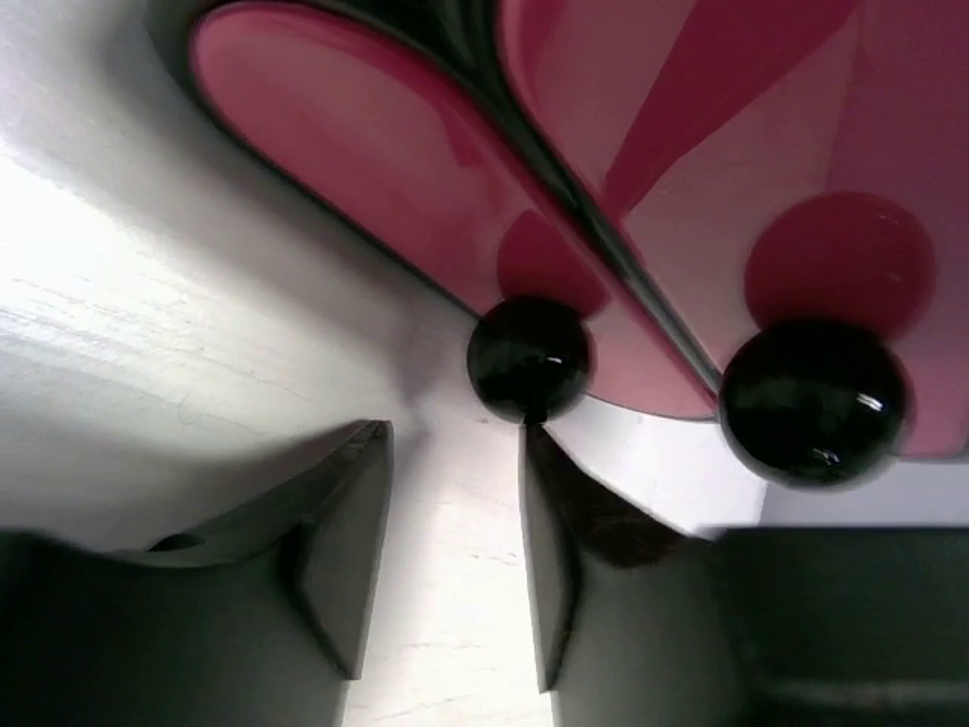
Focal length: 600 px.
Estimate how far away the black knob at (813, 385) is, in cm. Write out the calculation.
True span ≈ 2.9 cm
Edge pixels: (813, 321), (813, 486)
Apparent span = 486 - 321 = 165 px
Distance from the camera = focal length × true span / apparent span = 600 × 2.9 / 165 = 10.5 cm
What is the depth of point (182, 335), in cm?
11.1
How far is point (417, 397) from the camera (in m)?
0.164
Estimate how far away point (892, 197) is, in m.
0.074
